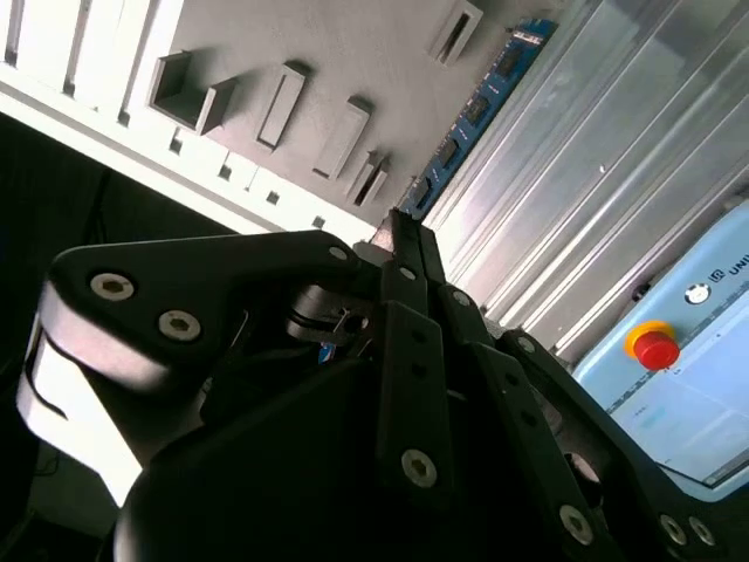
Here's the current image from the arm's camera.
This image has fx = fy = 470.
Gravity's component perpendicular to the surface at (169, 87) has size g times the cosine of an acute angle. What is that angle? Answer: 88 degrees
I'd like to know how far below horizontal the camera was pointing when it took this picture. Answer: 59 degrees
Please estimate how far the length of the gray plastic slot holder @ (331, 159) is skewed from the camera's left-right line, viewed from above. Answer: 60 degrees
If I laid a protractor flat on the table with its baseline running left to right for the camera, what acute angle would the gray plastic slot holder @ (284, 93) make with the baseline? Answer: 62 degrees
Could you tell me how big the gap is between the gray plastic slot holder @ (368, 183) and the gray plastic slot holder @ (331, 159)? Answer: 10 mm
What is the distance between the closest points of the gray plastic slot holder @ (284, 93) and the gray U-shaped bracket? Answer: 20 mm
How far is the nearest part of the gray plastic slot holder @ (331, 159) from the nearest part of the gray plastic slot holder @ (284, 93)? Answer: 28 mm
